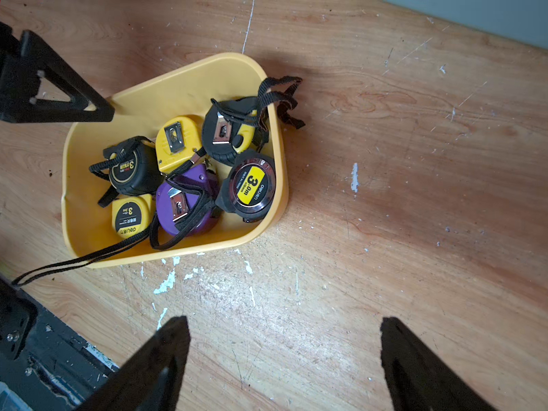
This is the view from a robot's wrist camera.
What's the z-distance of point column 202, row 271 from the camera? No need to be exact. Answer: 11 in
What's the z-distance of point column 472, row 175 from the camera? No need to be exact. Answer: 8 in
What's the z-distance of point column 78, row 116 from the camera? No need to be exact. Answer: 9 in
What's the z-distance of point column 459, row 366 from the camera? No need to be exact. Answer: 7 in
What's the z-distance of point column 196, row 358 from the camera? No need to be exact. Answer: 10 in
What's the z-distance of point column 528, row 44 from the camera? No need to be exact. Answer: 7 in
